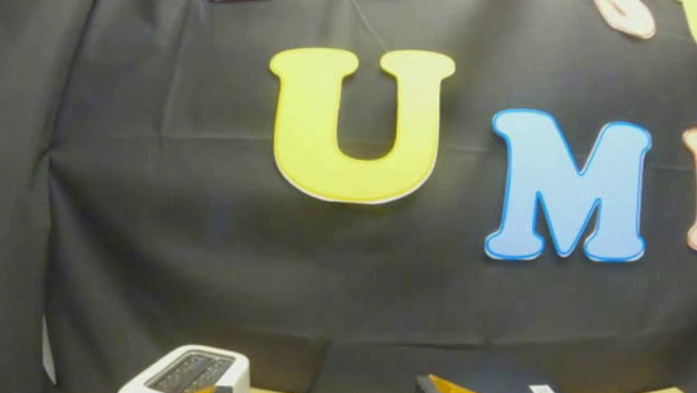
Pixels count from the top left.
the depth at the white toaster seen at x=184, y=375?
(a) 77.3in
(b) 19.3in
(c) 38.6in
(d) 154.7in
(b) 19.3in
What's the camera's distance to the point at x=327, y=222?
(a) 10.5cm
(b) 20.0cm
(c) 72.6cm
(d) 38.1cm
(c) 72.6cm
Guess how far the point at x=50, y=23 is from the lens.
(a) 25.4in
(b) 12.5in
(a) 25.4in
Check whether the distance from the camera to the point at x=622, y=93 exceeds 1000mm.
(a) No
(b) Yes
(a) No
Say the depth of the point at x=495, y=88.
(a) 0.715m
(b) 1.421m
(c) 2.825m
(a) 0.715m
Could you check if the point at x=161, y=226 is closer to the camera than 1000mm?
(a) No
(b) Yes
(b) Yes
